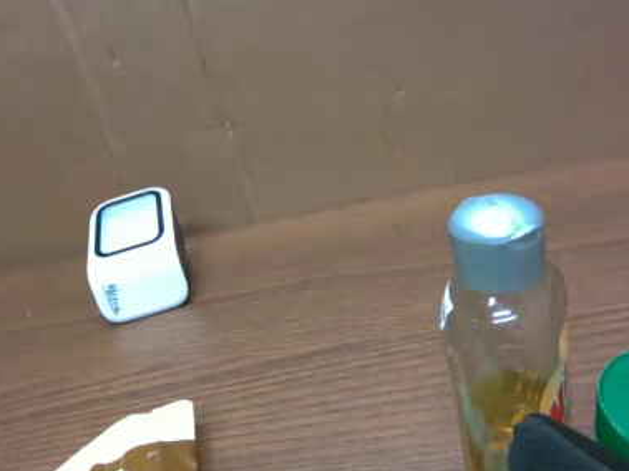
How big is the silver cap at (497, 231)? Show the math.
Actual size ≈ 3.3 cm
Edge pixels: (497, 194), (497, 291)
Size in pixels = 291 − 194 = 97 px
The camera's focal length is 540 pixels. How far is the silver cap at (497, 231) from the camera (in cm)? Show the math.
Distance = focal length × actual size ÷ size in pixels = 540 × 3.3 ÷ 97 = 18.4 cm
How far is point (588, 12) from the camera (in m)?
0.49
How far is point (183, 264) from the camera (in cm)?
53.1
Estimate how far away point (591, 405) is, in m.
0.29
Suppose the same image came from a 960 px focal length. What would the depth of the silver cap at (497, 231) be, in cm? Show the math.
Distance = focal length × actual size ÷ size in pixels = 960 × 3.3 ÷ 97 = 32.7 cm
